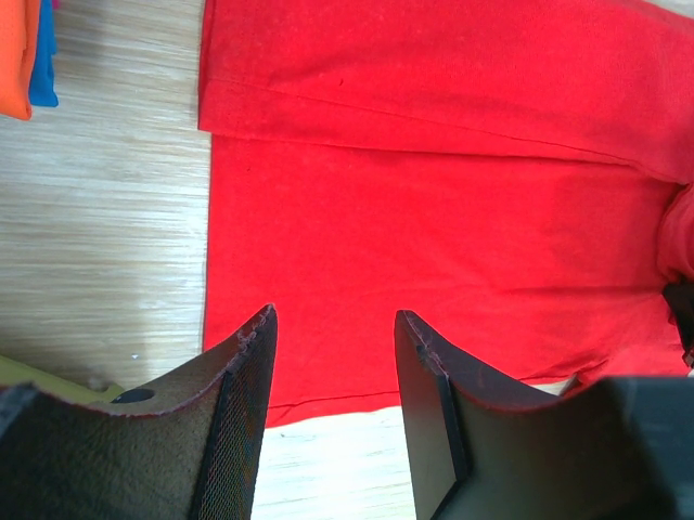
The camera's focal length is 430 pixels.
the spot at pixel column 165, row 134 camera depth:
24.1 centimetres
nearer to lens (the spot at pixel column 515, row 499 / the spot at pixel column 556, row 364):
the spot at pixel column 515, row 499
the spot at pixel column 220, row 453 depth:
7.7 centimetres
